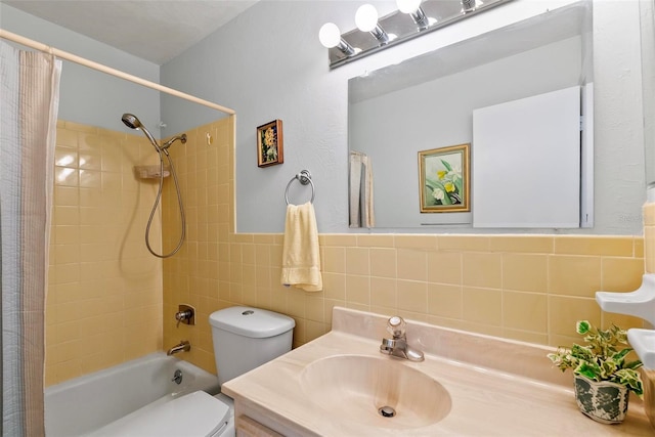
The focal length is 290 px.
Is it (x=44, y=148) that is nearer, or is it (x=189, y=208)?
(x=44, y=148)

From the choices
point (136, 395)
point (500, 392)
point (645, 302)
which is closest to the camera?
point (645, 302)

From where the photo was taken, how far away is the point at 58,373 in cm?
150

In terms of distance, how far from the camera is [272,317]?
1.21 metres

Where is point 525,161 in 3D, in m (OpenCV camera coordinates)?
(0.53, -0.15, 0.77)

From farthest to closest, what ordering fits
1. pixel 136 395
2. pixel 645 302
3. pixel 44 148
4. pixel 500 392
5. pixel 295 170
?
pixel 136 395 → pixel 295 170 → pixel 44 148 → pixel 500 392 → pixel 645 302

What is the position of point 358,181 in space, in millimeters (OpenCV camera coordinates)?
(117, -139, 1078)

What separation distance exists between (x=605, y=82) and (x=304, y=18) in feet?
3.53

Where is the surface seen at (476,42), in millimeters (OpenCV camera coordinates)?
(441, -521, 849)

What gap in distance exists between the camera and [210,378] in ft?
4.95

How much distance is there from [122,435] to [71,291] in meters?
1.06

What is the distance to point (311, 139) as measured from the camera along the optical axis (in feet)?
3.94

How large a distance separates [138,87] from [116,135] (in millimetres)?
362

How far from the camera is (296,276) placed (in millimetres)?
1134

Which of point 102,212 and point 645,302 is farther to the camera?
point 102,212

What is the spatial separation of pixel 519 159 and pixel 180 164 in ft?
5.80

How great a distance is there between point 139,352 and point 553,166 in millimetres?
2284

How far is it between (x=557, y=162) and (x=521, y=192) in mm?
106

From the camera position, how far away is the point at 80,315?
1597mm

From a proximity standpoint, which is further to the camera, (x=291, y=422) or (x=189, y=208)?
(x=189, y=208)

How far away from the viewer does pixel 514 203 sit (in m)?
0.79

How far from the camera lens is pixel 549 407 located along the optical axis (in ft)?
2.06

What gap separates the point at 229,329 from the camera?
1168mm
